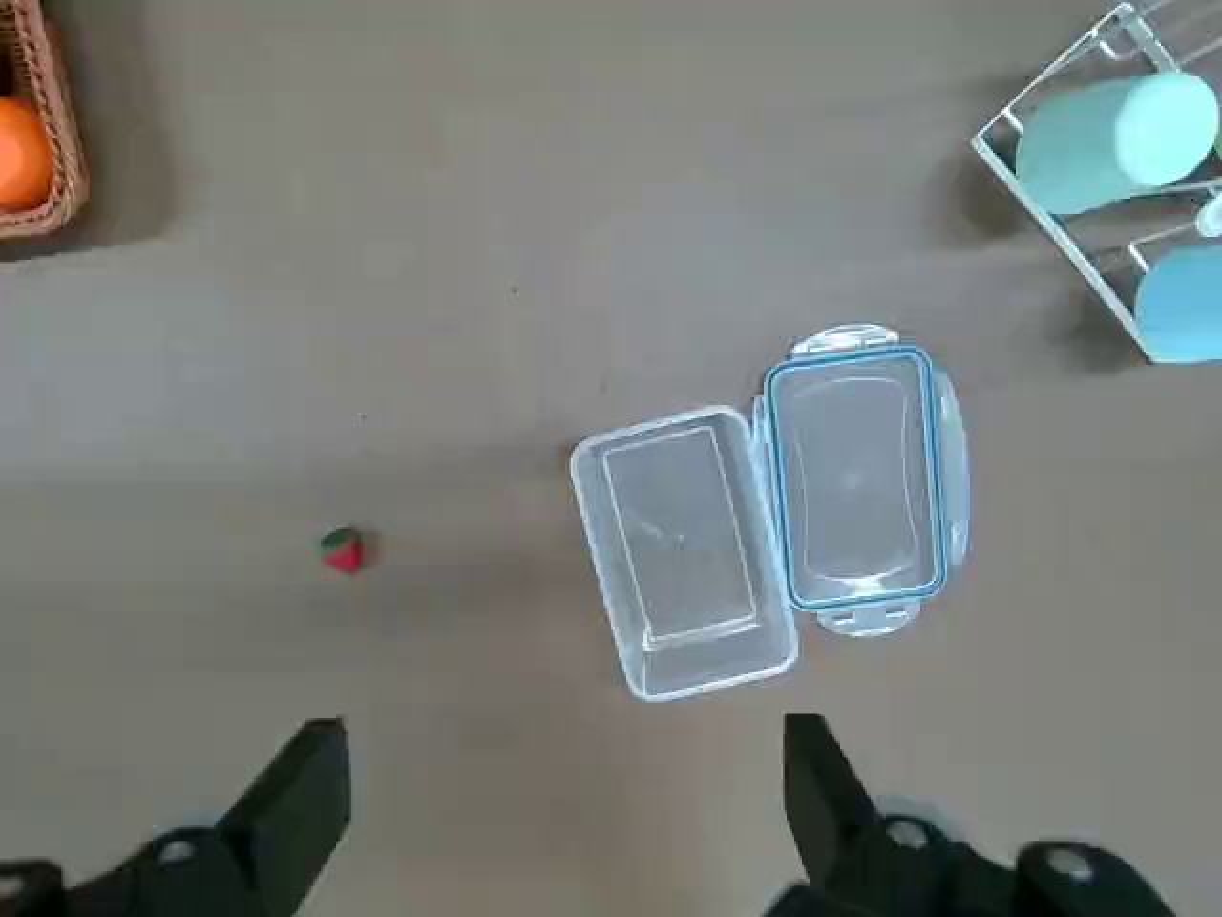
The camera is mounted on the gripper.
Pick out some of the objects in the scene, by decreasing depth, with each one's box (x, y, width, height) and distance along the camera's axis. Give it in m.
1. clear plastic container: [571, 325, 399, 376], 0.580 m
2. clear lid with blue seal: [756, 325, 212, 311], 0.573 m
3. white wire rack: [972, 0, 250, 361], 0.521 m
4. light blue cup: [1134, 245, 88, 118], 0.459 m
5. light blue cup: [1016, 73, 204, 143], 0.413 m

